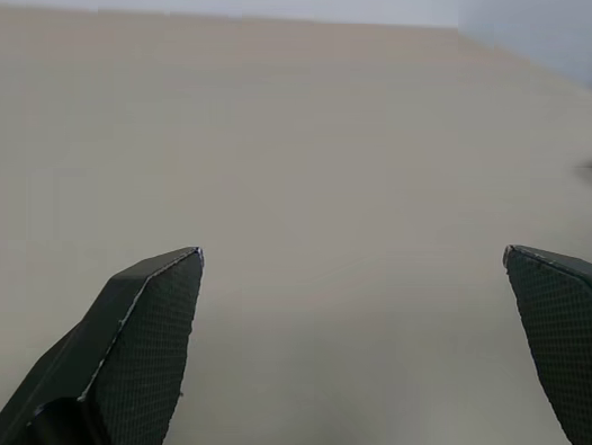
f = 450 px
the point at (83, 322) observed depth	68 millimeters
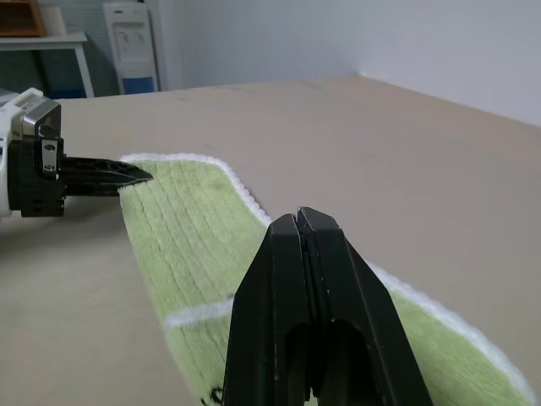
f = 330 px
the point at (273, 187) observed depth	348 millimeters
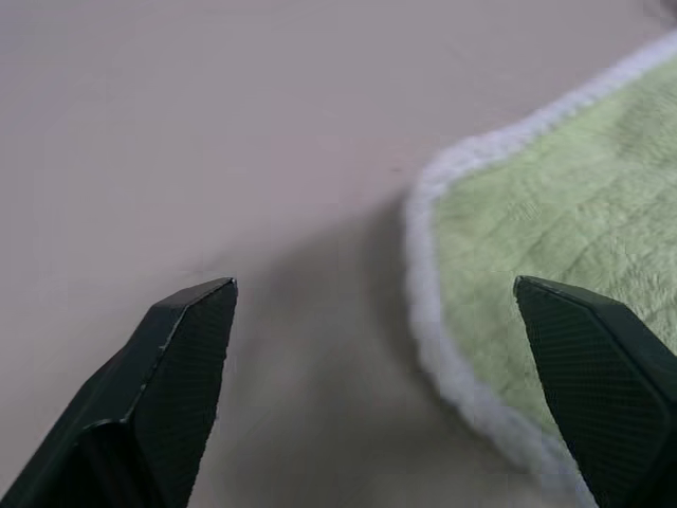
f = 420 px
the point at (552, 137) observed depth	161 millimeters
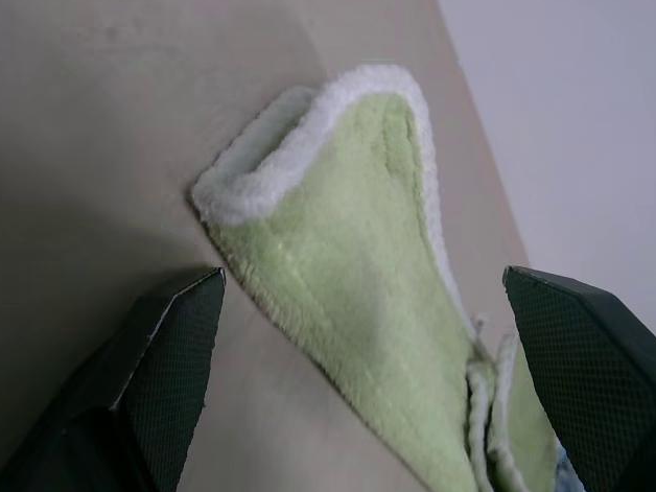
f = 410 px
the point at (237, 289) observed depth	107 millimeters
